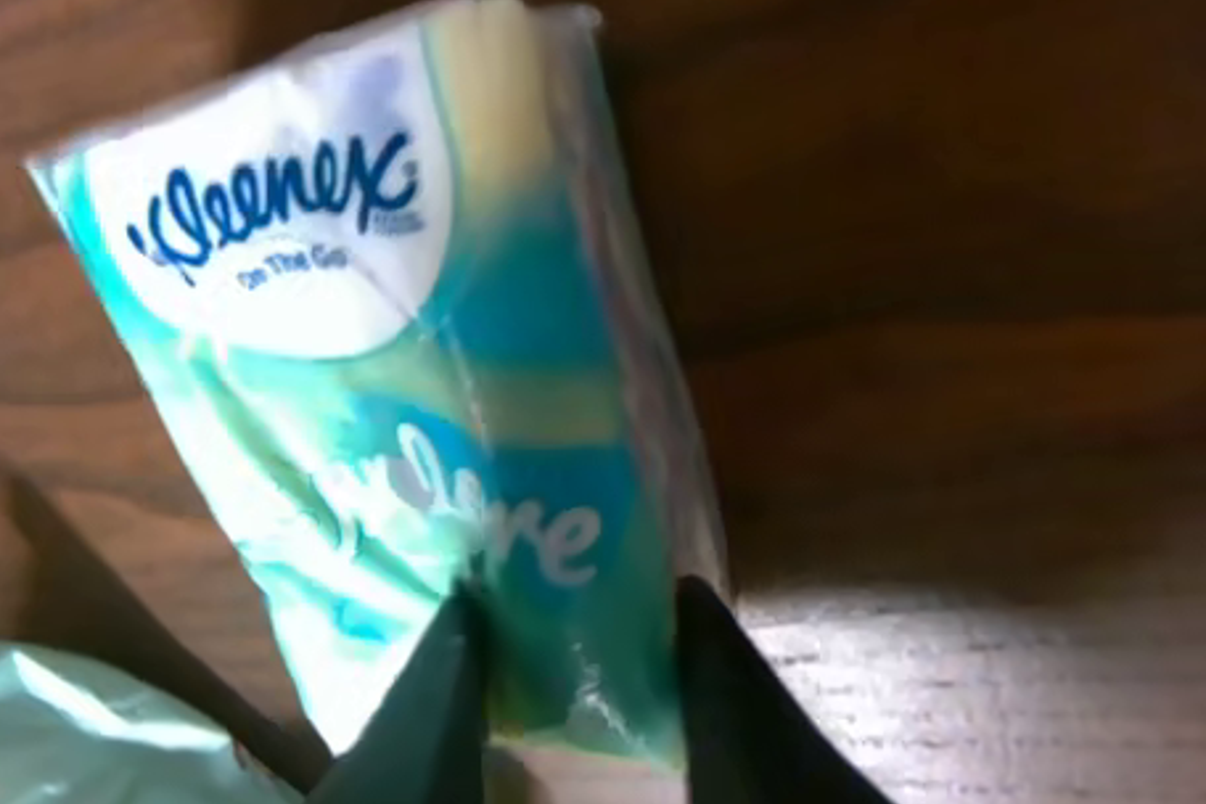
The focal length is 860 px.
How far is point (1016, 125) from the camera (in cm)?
7.5
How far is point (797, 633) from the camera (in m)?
0.098
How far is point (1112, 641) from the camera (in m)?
0.085
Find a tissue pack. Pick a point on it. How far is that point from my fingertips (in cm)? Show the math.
Where the fingertips would meet: at (556, 661), depth ~ 9.5 cm
Tissue pack: at (382, 376), depth ~ 7.6 cm
Ahead = object depth - fingertip depth = 7.6 - 9.5 = -1.9 cm
Right of the fingertips ~ -1.5 cm
Down from the fingertips ~ -3.2 cm
Total distance = sqrt(ahead**2 + right**2 + down**2) = sqrt((-1.9)**2 + (-1.5)**2 + (-3.2)**2) = 4.0 cm
